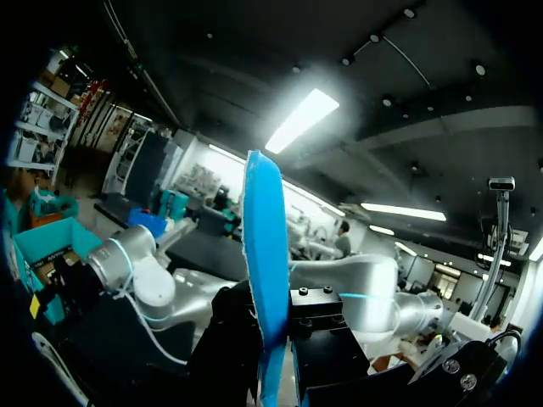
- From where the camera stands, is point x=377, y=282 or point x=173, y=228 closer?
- point x=377, y=282
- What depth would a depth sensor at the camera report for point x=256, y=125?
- 4.03 m
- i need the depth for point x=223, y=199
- 4.70 m
